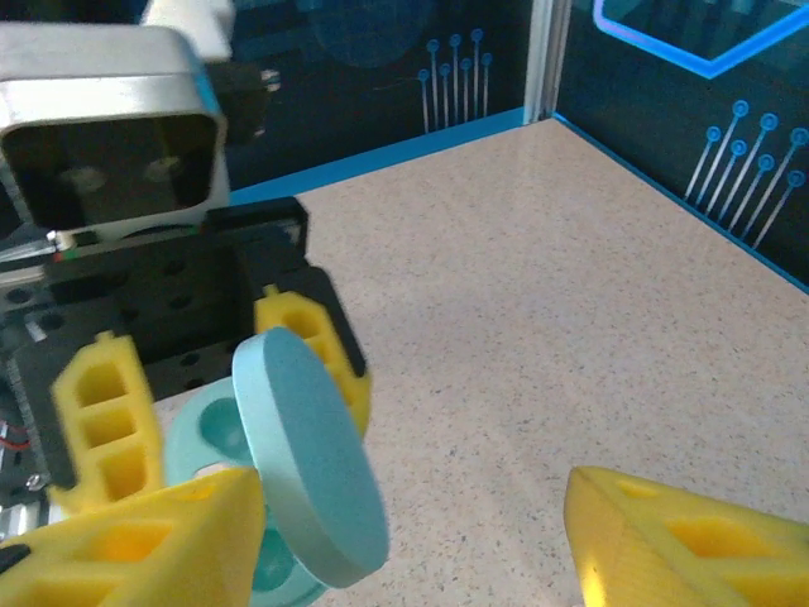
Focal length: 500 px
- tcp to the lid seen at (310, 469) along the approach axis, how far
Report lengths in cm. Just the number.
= 0.7
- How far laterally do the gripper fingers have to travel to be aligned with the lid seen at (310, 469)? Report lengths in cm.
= left 2.1
